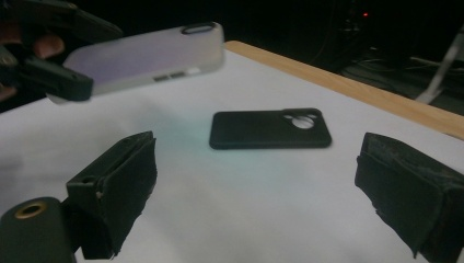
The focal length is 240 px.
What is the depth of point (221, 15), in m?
1.424
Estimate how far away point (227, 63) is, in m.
0.529
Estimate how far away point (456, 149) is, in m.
0.295
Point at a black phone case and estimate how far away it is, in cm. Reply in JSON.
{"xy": [270, 128], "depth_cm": 33.2}
